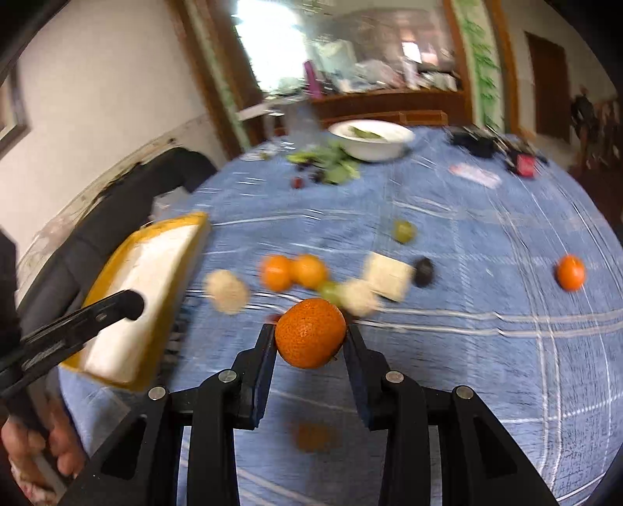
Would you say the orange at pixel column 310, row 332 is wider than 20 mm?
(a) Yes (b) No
a
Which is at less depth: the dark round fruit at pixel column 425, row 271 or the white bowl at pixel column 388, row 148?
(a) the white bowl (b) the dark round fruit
b
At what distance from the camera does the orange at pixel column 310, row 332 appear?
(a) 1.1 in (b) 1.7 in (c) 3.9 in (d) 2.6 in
c
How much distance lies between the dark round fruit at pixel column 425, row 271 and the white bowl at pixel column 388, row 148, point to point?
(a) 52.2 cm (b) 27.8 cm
b
